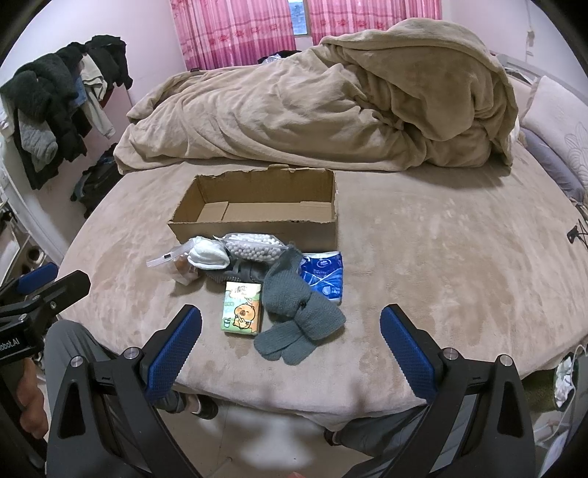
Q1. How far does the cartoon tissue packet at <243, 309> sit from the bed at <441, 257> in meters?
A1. Approximately 0.299 m.

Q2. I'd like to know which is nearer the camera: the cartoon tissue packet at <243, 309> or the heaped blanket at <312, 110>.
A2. The cartoon tissue packet, by the look of it.

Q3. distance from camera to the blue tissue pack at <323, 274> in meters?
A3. 0.282 m.

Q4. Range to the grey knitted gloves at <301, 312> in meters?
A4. Around 0.234 m.

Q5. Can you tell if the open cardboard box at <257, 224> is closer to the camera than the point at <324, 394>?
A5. No.

